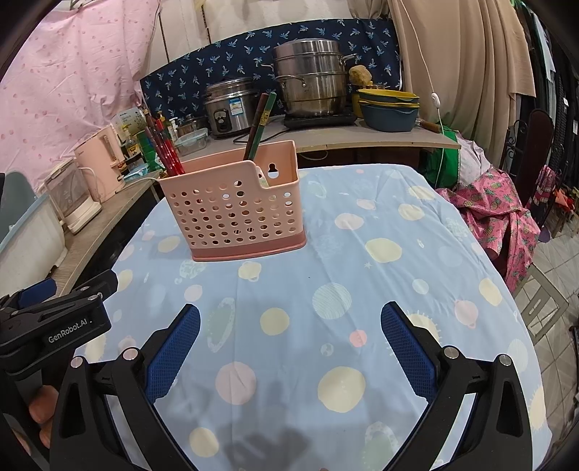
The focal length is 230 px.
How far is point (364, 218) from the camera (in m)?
0.361
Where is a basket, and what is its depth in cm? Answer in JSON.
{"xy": [228, 218], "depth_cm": 28.8}
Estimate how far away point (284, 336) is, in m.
0.230
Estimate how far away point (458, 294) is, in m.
0.223
